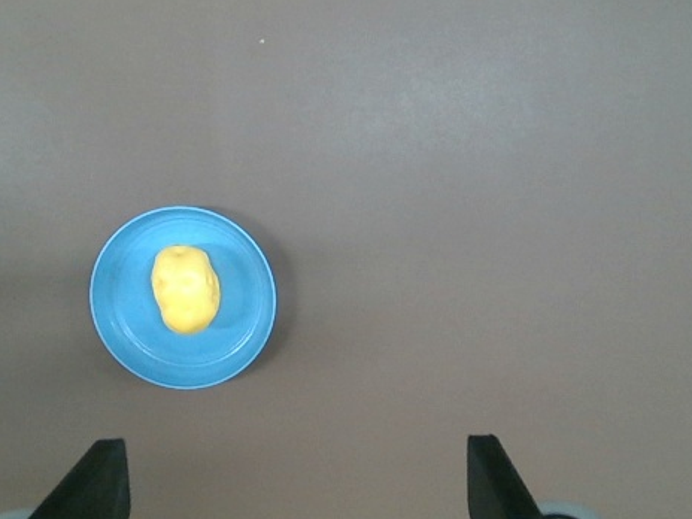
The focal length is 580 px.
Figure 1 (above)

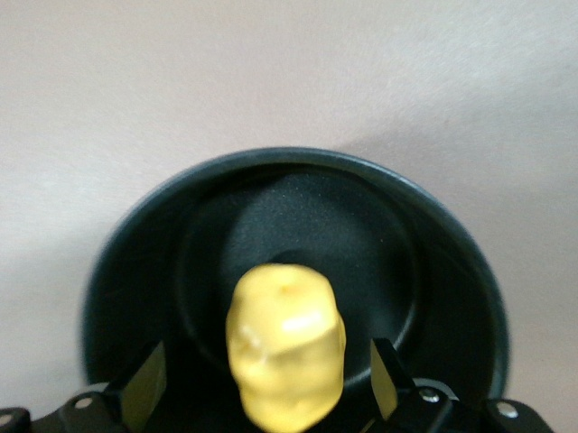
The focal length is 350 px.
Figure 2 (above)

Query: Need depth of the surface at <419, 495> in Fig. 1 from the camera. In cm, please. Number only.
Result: 67.2
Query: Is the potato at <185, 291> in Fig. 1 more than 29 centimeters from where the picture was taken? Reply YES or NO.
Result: YES
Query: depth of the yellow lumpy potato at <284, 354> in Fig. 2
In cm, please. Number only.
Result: 17.0
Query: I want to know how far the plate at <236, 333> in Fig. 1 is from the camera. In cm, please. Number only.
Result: 62.6
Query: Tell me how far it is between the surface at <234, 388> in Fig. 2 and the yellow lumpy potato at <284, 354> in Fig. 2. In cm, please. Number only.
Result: 6.9
